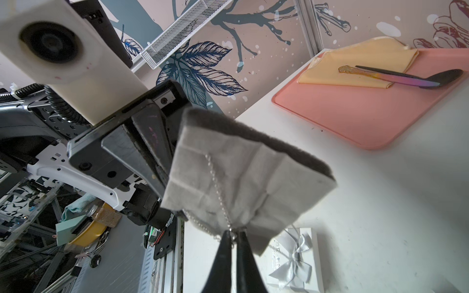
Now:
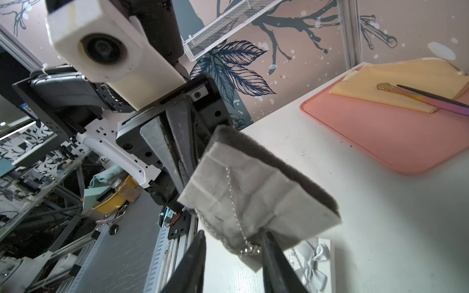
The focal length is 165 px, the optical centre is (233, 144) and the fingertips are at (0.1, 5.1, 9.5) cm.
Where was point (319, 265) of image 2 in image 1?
[303, 256]
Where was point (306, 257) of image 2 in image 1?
[290, 250]
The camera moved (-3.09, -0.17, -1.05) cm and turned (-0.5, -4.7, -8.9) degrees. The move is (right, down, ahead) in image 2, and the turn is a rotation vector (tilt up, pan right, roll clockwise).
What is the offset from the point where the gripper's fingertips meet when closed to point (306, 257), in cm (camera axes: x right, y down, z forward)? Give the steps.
In image 1: (290, 250)
Lens distortion: small
Corrected for the turn = (290, 250) rotated by (0.5, 4.7, 8.9) degrees = (288, 260)
Parallax in x = 288 - 306 = -18 px
Pixels from centre = 288 - 233 = 55 px
Depth = (focal length * move right - pixels from centre * move ahead) / parallax = (165 * (-3.09) - 55 * (-1.05)) / (-18) = (-509.85 - (-57.75)) / (-18) = -452.1 / (-18) = 25.1 cm
Right of the camera ~ 11.2 cm
Down from the camera ~ 16.0 cm
Offset = (right, down, depth) - fingertips = (11.2, 16.0, 25.1) - (0.1, 5.1, 9.5) = (11.1, 10.9, 15.6) cm
Between the fingers? no
